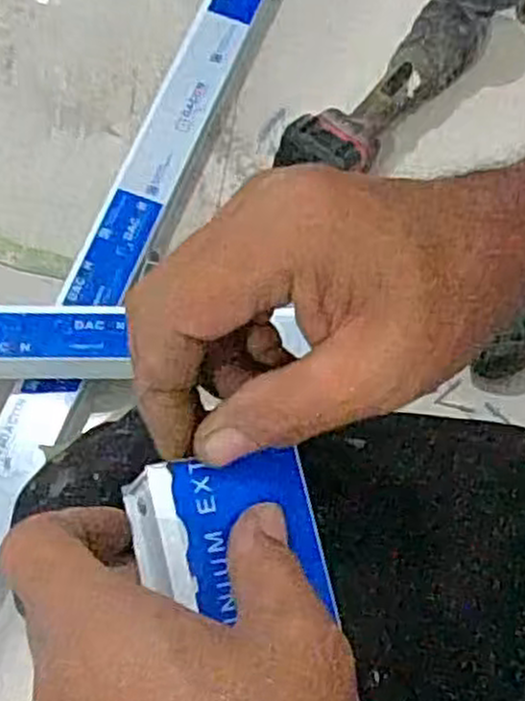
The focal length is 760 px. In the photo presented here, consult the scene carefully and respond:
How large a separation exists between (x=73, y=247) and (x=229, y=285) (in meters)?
0.648

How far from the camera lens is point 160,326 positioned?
236mm

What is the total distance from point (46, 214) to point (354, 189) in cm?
67.1

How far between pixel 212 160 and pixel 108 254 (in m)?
0.171

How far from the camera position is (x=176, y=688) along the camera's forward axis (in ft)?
0.599

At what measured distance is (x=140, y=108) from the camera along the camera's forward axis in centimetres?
90.4

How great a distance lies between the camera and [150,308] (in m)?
0.239

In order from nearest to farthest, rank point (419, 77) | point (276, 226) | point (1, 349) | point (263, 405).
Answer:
point (276, 226) < point (263, 405) < point (1, 349) < point (419, 77)

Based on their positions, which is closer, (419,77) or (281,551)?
(281,551)

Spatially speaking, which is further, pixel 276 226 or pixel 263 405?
pixel 263 405

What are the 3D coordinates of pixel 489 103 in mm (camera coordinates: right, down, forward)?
(256, -273, 934)

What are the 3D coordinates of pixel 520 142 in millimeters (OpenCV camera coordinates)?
(304, -238, 965)

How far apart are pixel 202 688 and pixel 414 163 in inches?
31.69

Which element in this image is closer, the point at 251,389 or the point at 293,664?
the point at 293,664

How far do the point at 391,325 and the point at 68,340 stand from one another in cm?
53.0

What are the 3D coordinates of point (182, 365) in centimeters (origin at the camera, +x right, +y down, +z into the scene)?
(-2.5, 0.5, 24.2)

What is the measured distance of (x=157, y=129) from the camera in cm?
86.1

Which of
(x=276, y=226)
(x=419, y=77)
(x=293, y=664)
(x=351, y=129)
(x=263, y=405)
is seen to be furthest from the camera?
(x=419, y=77)

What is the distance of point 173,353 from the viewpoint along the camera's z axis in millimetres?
239

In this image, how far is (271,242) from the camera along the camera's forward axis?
0.742 feet

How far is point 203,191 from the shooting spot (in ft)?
2.873

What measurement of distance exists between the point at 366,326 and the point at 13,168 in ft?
2.395

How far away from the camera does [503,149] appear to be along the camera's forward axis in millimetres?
955
